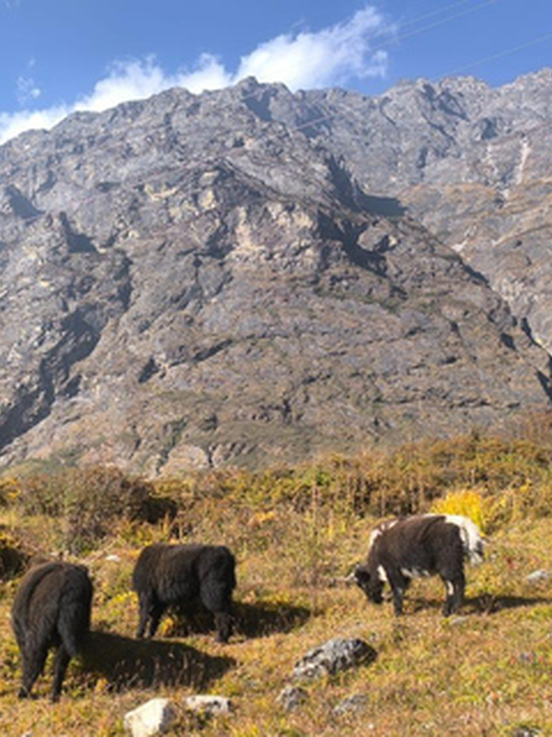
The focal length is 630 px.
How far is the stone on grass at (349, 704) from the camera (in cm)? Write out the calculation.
Edges: (332, 709), (367, 702)
Real size ≈ 33.6 cm
Size in the image = sqrt((367 - 332)^2 + (709 - 702)^2) = 36 px
Distance = focal length * real size / size in the image = 630 * 33.6 / 36 = 588.0 cm
